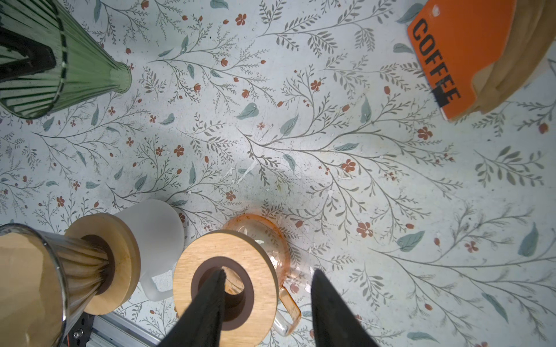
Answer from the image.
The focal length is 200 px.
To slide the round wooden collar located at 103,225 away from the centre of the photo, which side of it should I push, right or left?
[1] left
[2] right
2
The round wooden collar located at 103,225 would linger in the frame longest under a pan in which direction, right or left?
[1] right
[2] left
2
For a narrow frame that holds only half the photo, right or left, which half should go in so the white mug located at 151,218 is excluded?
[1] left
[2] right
2
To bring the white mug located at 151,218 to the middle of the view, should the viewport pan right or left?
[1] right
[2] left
2
